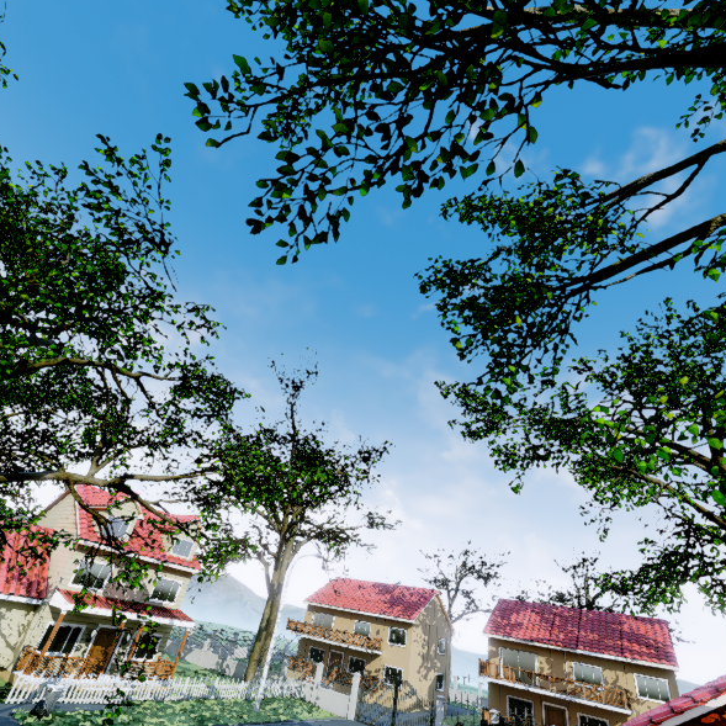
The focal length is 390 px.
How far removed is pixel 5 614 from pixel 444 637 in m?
39.3

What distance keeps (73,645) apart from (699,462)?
43.1 meters

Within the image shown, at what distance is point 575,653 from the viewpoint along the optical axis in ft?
101

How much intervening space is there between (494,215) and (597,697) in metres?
32.4

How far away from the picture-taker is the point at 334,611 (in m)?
42.5

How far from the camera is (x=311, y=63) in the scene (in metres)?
2.48

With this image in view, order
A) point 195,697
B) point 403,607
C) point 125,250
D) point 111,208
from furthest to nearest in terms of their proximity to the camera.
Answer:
point 403,607 → point 195,697 → point 125,250 → point 111,208

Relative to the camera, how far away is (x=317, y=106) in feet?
42.7

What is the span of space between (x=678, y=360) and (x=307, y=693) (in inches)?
1444

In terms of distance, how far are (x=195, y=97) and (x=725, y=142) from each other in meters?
14.4

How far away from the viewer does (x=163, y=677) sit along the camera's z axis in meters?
21.7

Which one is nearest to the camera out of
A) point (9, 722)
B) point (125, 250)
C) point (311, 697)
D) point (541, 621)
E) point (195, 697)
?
point (125, 250)

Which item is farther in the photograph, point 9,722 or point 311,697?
point 311,697

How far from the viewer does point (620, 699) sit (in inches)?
1112

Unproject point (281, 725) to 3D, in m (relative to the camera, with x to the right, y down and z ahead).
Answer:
(-4.54, 20.23, 22.32)

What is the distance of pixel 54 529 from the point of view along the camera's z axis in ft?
80.8

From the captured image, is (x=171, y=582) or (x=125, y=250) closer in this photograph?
(x=125, y=250)

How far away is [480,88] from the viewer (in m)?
2.98

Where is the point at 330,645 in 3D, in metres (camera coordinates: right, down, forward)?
(-3.26, 28.86, 40.79)

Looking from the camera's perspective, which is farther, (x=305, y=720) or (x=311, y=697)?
(x=311, y=697)

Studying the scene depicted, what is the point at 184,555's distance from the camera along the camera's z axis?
27380mm

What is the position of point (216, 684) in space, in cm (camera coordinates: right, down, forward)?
(-888, 1944, 2418)

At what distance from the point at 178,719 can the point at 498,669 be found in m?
23.3
